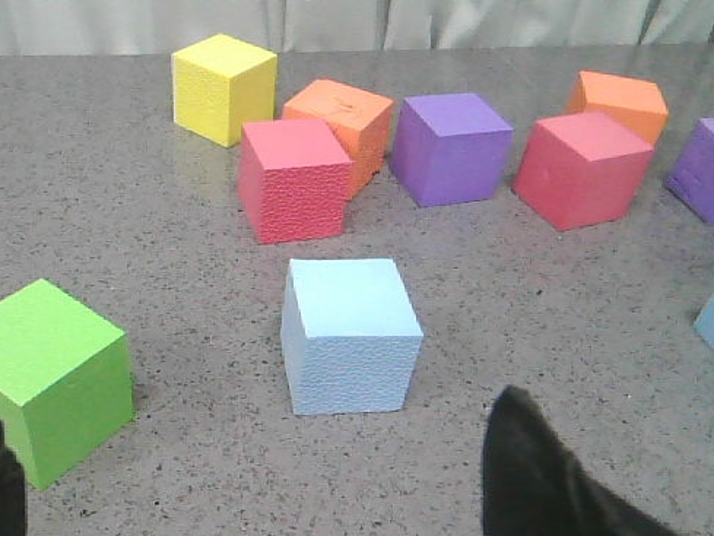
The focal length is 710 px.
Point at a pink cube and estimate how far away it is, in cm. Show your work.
Pixel: (294, 171)
Opposite edges: (294, 120), (294, 240)
Apparent size = 240 - 120 = 120 px
True size ≈ 8.2 cm
Distance = focal length * true size / apparent size = 710 * 8.2 / 120 = 48.5 cm
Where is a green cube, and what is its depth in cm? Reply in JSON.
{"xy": [38, 364], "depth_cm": 31.5}
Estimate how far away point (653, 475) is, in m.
0.37
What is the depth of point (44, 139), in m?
0.57
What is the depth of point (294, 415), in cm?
38.4
